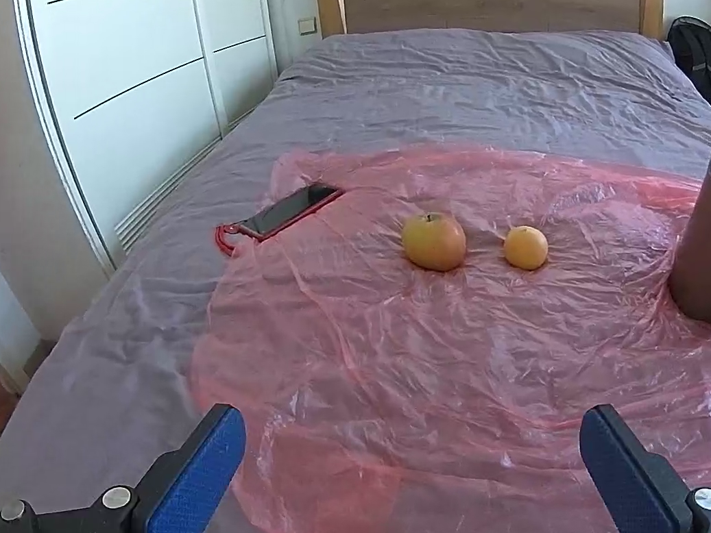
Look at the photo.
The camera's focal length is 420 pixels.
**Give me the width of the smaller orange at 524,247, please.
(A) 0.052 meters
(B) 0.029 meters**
A

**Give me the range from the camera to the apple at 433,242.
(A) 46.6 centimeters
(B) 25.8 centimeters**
A

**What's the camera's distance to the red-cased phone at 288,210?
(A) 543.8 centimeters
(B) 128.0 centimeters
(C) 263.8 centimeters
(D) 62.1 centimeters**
D

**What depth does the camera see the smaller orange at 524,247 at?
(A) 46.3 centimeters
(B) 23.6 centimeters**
A

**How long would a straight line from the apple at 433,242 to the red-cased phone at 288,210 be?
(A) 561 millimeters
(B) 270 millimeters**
B

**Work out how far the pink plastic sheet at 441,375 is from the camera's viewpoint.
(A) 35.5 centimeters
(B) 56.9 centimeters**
A

